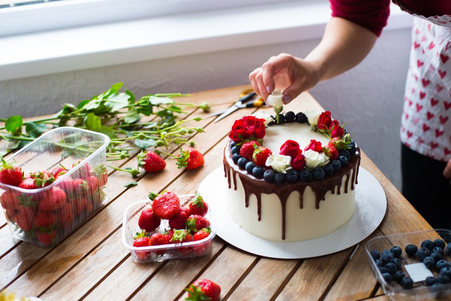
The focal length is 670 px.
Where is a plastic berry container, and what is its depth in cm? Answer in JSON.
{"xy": [164, 226], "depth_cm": 101.3}
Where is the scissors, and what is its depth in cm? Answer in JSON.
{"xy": [240, 105], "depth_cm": 136.5}
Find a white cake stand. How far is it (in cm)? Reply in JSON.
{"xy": [306, 247], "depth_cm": 97.3}
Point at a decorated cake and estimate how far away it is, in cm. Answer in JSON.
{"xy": [290, 174], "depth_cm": 94.4}
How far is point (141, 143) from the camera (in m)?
1.233
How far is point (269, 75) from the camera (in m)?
1.077
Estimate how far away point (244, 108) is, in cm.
136.6
